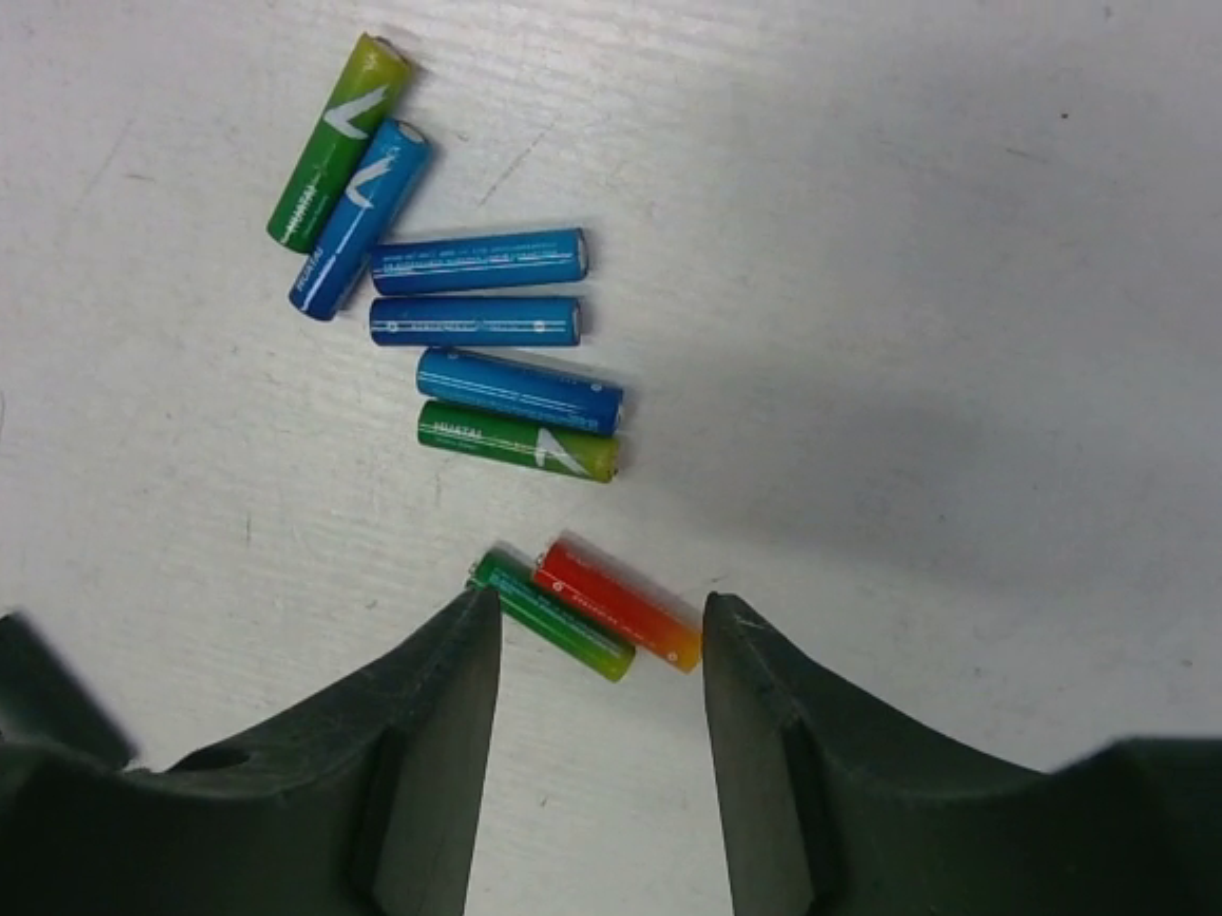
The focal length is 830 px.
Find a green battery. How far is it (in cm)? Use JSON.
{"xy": [376, 74], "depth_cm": 15.2}
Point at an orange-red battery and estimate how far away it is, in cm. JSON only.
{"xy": [573, 575], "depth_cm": 19.0}
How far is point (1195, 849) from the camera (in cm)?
3.1
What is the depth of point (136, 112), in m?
0.170
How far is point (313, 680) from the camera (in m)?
0.225
